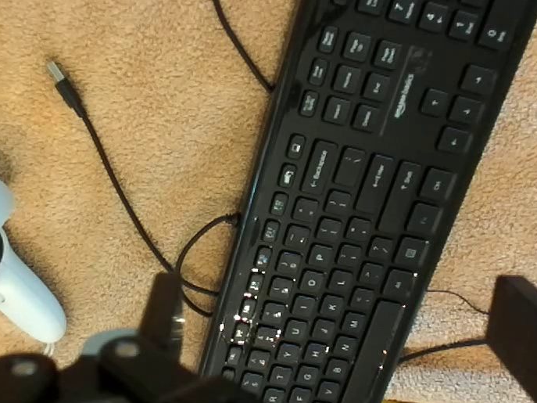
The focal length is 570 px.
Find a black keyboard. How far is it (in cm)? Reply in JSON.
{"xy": [413, 18], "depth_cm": 32.9}
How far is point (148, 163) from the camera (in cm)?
38.1
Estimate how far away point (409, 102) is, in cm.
34.6
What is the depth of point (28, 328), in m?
0.408
